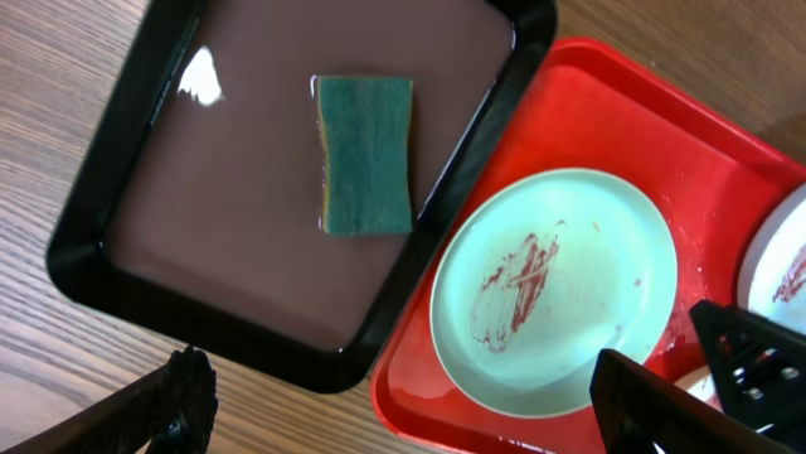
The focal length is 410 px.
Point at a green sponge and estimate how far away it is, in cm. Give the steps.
Position in the image: (365, 105)
Opposite edges: (364, 78), (364, 233)
Size in pixels = 233 − 78 = 155 px
Real size ≈ 8.8 cm
Distance = focal length × real size ÷ size in pixels = 410 × 8.8 ÷ 155 = 23.3 cm
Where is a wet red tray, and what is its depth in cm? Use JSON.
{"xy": [606, 119], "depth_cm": 27.8}
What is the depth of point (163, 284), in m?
0.257
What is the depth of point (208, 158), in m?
0.246
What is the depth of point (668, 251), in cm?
28.8
